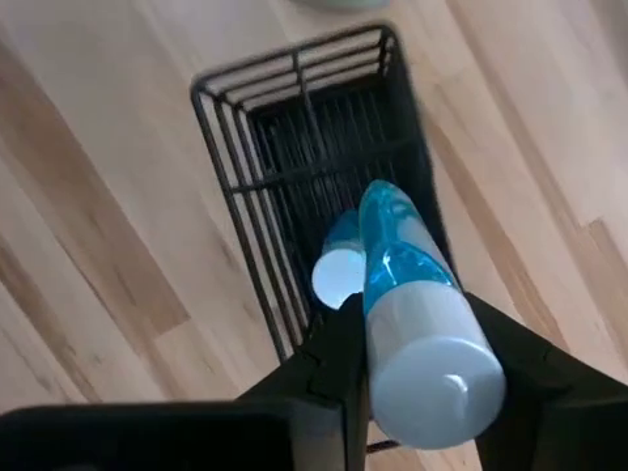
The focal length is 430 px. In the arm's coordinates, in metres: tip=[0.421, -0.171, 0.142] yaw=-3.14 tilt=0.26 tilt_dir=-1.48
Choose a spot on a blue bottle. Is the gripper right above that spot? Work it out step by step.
Blue bottle: pixel (332, 274)
Going straight down, the gripper lands at: (418, 307)
Gap right in the image ≈ -0.027 m
Gap up in the image ≈ 0.001 m
Image right, in the arm's axes = (cos(yaw), sin(yaw)) = (cos(-3.14), sin(-3.14)) = (-1.000, -0.002)
Image up, in the arm's axes = (-sin(yaw), cos(yaw)) = (0.002, -1.000)
Move = gap right × image right + gap up × image up = -0.027 × (-1.000, -0.002) + 0.001 × (0.002, -1.000) = (0.027, -0.001) m
New position = tip + move = (0.421, -0.171) + (0.027, -0.001) = (0.448, -0.172) m
Length of the move = √(0.027² + (-0.001)²) = 0.027 m
Lined up (within 0.02 m)? 0.027 ≥ 0.02, so no
